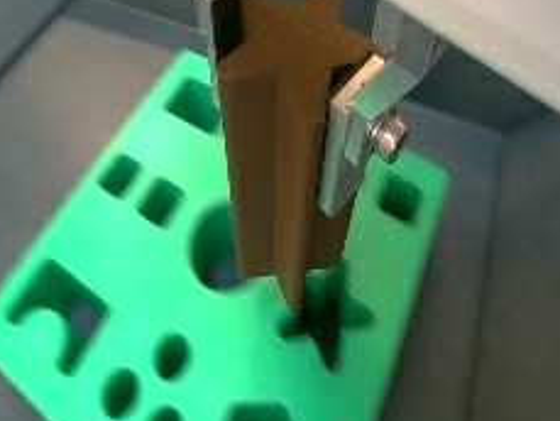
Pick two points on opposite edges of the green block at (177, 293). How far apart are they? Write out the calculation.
True span ≈ 23.6 cm
Opposite edges: (44, 232), (384, 388)
Apparent span = √((384 − 44)² + (388 − 232)²) = 374 px
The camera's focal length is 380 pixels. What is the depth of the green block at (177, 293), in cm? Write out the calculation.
Distance from the camera = focal length × true span / apparent span = 380 × 23.6 / 374 = 24.0 cm
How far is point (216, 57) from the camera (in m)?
0.150
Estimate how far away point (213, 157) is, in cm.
28.6
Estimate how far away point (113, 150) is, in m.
0.297
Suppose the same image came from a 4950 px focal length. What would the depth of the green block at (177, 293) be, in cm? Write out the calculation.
Distance from the camera = focal length × true span / apparent span = 4950 × 23.6 / 374 = 312.4 cm
